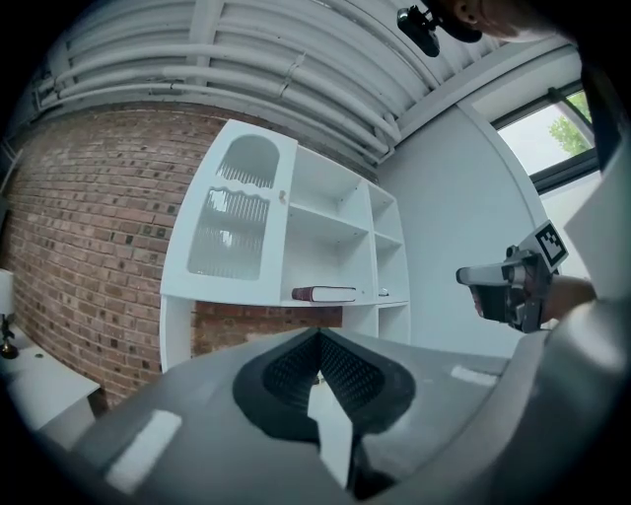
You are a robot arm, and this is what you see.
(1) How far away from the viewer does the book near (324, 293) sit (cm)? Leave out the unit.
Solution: 42.9
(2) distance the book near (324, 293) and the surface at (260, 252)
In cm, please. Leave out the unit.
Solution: 21.5
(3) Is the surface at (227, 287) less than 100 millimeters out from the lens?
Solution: no
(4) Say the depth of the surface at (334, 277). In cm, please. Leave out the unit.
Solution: 76.6
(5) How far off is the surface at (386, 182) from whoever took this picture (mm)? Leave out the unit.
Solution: 1294
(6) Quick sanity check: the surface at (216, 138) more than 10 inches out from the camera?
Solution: yes
